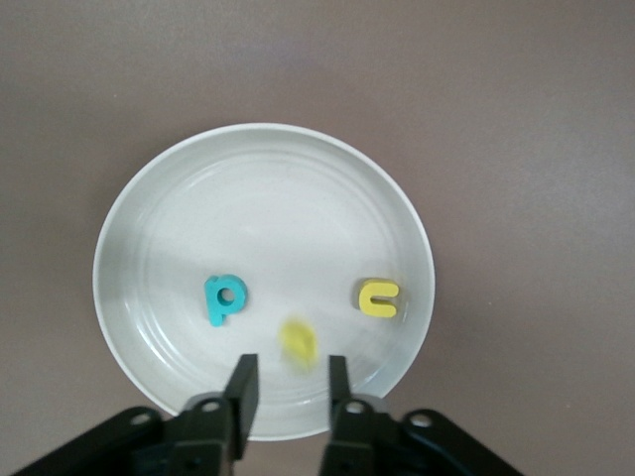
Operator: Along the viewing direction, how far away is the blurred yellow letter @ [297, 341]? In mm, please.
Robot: 255 millimeters
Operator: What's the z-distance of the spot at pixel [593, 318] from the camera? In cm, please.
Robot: 26.6 centimeters
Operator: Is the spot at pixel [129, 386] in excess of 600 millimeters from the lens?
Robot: no
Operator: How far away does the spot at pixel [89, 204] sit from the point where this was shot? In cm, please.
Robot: 23.3 centimeters
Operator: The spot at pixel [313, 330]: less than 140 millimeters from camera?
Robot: no
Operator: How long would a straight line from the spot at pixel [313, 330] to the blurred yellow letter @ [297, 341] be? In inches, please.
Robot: 0.5 inches
